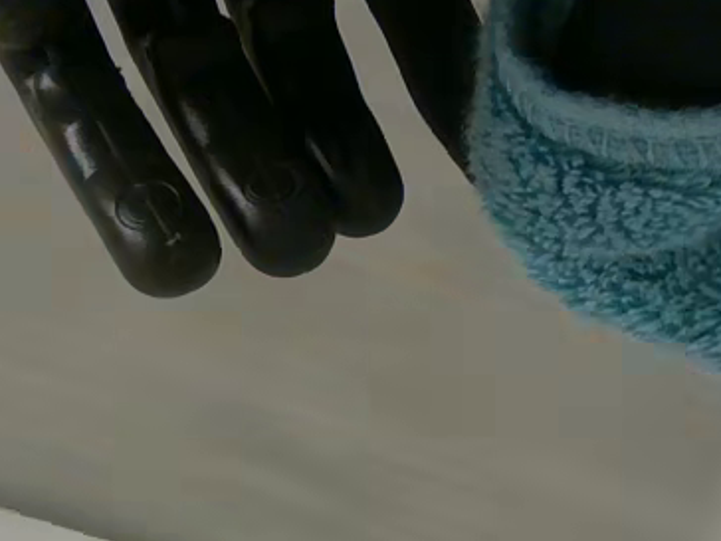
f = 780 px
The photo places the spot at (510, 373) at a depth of 56.5 cm.
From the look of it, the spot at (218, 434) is 57.4 cm from the camera.
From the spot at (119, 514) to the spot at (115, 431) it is 6.5 cm.
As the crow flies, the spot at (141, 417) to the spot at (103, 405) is 2.9 cm.
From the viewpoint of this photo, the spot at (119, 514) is 58.2 cm away.
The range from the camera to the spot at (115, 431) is 57.4 cm.
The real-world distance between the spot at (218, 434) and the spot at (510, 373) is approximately 21.9 cm.
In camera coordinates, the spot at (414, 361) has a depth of 56.5 cm.
